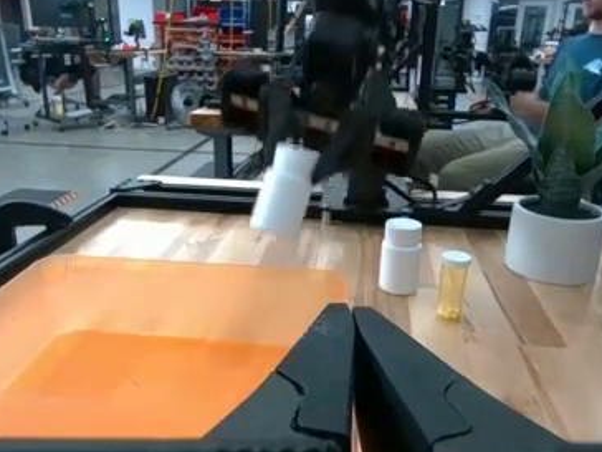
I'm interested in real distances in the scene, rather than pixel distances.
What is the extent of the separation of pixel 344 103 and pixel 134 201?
0.46 m

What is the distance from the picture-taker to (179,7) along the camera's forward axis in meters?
4.40

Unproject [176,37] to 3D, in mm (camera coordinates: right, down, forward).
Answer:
(-1007, -1519, 4369)

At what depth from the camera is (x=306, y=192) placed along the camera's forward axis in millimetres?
447

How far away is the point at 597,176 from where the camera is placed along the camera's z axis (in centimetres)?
55.8

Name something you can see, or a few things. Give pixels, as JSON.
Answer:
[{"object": "seated person", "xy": [584, 57]}]

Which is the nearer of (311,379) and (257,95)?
(311,379)

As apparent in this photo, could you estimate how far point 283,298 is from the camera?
1.459 feet

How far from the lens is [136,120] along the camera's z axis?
17.132ft

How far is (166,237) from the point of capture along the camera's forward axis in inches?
27.32

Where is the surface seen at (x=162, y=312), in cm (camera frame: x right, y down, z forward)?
(-11.9, 7.4, 46.1)

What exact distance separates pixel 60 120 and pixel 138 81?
869 mm

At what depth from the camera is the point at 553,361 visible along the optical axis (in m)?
0.43

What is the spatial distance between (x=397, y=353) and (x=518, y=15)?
15.951ft

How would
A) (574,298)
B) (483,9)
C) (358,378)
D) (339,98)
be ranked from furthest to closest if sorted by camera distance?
(483,9)
(574,298)
(339,98)
(358,378)

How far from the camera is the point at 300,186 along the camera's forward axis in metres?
0.44

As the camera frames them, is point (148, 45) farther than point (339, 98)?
Yes

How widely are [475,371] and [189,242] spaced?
390 millimetres
